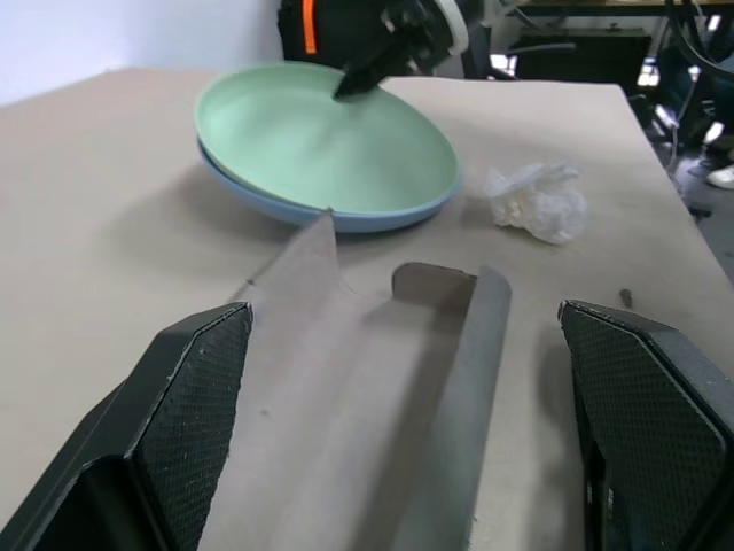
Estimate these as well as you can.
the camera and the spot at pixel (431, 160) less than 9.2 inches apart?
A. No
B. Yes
A
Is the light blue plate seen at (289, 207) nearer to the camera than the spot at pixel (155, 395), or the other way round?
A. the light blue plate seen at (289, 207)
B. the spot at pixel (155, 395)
B
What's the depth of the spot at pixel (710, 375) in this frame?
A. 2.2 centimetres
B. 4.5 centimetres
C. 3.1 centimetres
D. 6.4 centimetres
D
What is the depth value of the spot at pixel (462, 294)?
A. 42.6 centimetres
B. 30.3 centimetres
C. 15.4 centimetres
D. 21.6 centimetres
D
